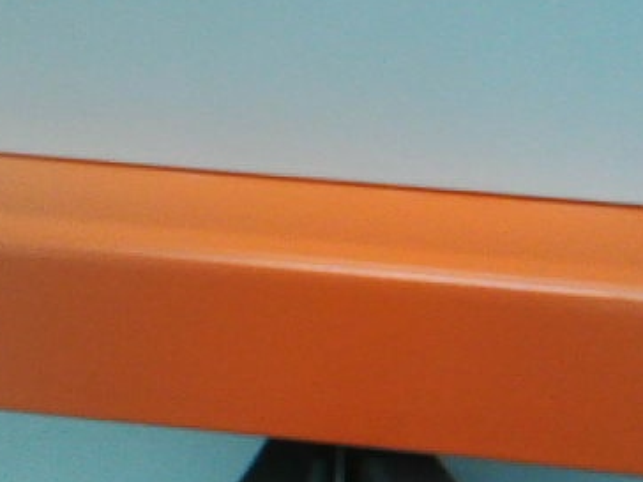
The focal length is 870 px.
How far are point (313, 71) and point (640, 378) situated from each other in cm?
5.3

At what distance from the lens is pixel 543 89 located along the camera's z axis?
108 mm

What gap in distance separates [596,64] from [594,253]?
0.075ft

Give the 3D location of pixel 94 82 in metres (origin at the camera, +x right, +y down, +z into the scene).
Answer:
(-0.030, -0.021, 0.114)

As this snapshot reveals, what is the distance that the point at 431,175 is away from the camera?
0.385 feet

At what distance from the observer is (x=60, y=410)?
3.95 inches

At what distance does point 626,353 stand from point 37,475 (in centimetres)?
11.4

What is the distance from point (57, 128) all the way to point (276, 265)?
41 millimetres

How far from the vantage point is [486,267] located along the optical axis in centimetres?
10.1

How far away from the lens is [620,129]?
10.9 centimetres

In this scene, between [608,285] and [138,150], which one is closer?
[608,285]

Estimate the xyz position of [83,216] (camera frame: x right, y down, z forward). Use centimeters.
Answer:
(-3.0, -0.3, 11.1)

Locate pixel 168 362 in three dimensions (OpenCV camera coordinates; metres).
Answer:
(-0.017, 0.014, 0.099)

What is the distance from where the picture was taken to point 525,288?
95mm

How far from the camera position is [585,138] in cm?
11.1

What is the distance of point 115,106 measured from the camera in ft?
0.380

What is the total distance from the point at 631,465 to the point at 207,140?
6.6cm

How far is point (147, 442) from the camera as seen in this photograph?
15.6 centimetres

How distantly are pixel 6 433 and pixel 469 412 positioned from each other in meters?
0.099

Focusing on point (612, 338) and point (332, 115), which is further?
point (332, 115)
